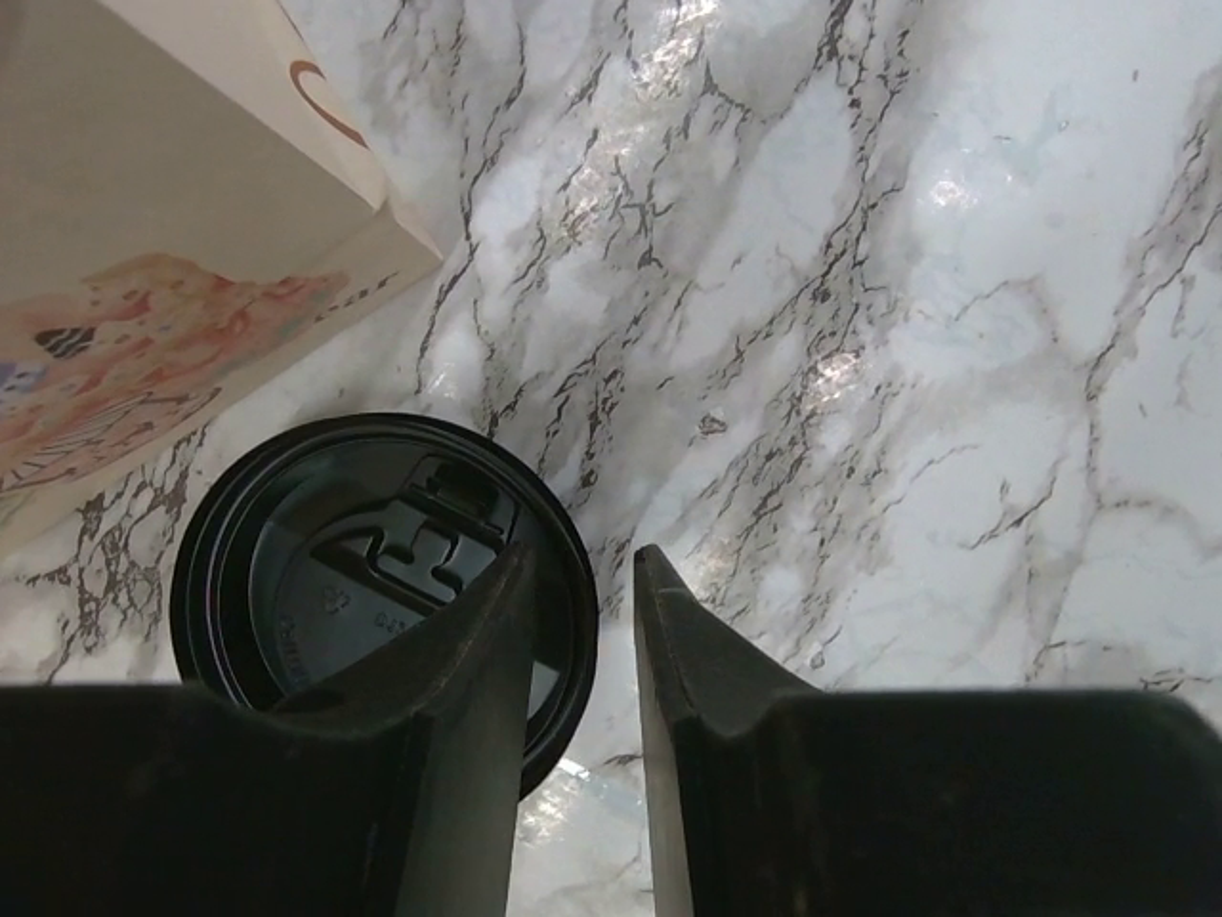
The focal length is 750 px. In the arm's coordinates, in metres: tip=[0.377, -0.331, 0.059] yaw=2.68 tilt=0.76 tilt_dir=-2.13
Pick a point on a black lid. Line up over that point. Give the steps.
Black lid: pixel (346, 530)
Where the gripper would land: (580, 543)
Offset right in the image ≈ -0.053 m
Offset up in the image ≈ 0.003 m
Image right, in the arm's axes = (cos(yaw), sin(yaw)) = (cos(2.68), sin(2.68)) = (-0.895, 0.445)
Image up, in the arm's axes = (-sin(yaw), cos(yaw)) = (-0.445, -0.895)
Move = offset right × image right + offset up × image up = -0.053 × (-0.895, 0.445) + 0.003 × (-0.445, -0.895) = (0.046, -0.026) m
New position = tip + move = (0.377, -0.331) + (0.046, -0.026) = (0.423, -0.357) m
Distance to move = √(0.046² + (-0.026)²) = 0.053 m
Lined up to begin with (within 0.02 m)? 0.053 ≥ 0.02, so no
